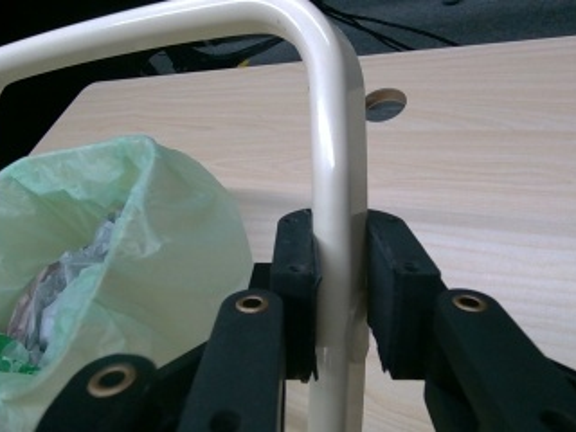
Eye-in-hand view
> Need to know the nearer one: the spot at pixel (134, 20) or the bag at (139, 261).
spot at pixel (134, 20)
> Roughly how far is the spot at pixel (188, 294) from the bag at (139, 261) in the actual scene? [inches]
1.6
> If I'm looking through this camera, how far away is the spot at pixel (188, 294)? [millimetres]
246
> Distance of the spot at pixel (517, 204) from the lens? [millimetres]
289
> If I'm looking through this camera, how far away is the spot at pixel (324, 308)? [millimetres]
90
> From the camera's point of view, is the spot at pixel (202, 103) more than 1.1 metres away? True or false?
False
